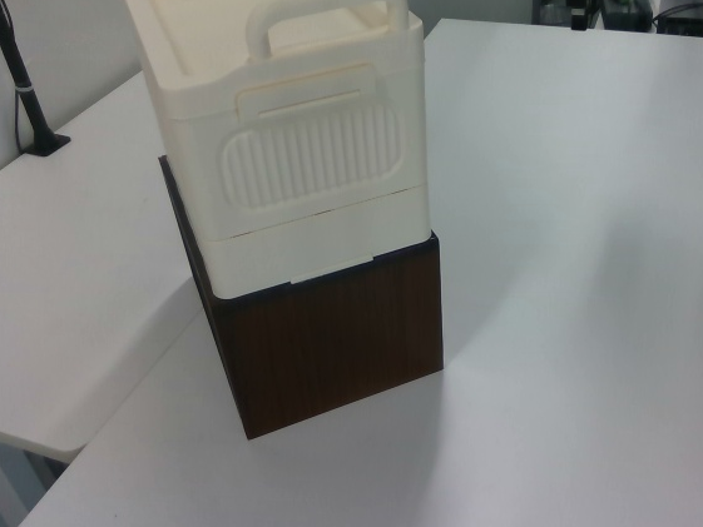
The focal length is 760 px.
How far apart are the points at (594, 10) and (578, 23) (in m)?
0.06
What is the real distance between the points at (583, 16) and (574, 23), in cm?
1.6
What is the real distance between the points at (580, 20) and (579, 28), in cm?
1.2
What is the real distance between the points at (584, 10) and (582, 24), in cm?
2.0
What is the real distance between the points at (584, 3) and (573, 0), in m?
0.02
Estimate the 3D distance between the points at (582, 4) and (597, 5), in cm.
9.0
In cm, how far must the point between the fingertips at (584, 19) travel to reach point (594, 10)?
2.6
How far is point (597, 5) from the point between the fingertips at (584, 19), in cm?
2.9
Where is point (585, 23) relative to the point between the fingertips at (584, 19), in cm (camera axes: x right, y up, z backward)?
-0.6, -1.3, 3.0
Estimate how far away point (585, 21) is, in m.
1.05
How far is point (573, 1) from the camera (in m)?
1.01
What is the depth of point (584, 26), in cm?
105.2
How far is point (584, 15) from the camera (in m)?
1.04
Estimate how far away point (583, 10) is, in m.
1.03
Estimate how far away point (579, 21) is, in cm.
104.5
